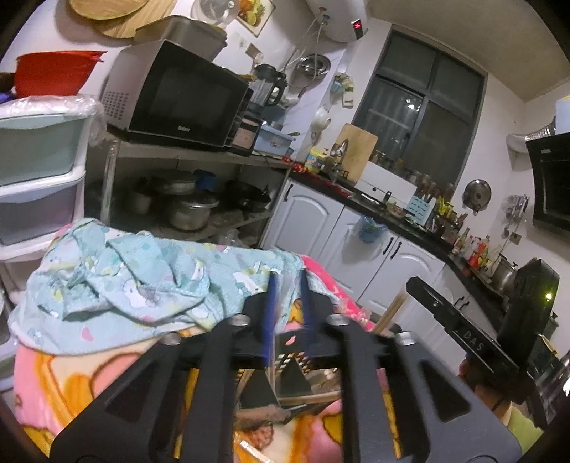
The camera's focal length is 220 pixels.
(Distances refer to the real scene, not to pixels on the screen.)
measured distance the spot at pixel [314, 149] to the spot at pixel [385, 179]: 0.68m.
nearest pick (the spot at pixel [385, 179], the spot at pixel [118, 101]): The spot at pixel [118, 101].
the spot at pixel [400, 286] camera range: 1.32m.
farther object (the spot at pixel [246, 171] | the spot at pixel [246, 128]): The spot at pixel [246, 171].
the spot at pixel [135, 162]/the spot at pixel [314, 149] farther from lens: The spot at pixel [314, 149].
